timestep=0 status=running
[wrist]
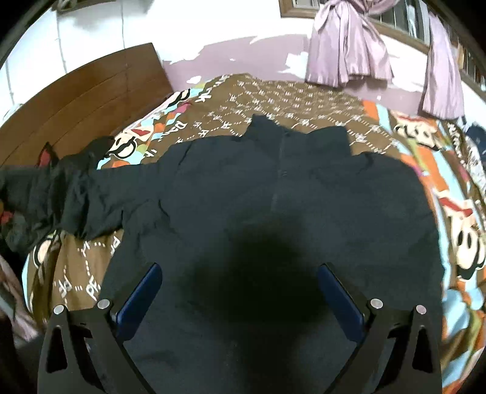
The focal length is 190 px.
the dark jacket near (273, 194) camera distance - 11 inches
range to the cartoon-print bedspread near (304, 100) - 27 inches
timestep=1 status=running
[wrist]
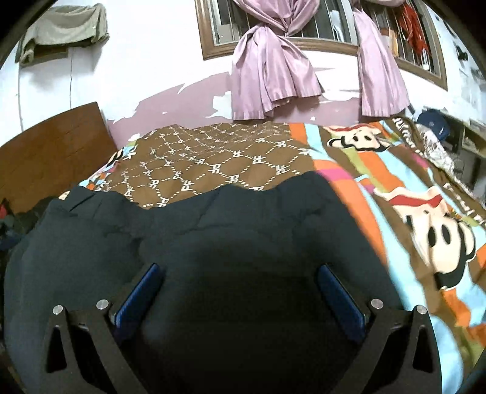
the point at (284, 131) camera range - 28 inches
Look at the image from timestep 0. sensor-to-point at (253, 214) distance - 10 inches
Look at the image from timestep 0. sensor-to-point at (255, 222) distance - 10 inches
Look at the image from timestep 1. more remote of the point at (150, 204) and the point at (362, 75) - the point at (362, 75)
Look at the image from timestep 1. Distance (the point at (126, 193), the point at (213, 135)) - 22 inches
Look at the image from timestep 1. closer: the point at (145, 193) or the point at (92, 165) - the point at (145, 193)
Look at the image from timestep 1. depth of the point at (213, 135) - 33 inches
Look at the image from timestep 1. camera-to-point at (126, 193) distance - 15 inches
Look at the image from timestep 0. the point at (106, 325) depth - 2 inches
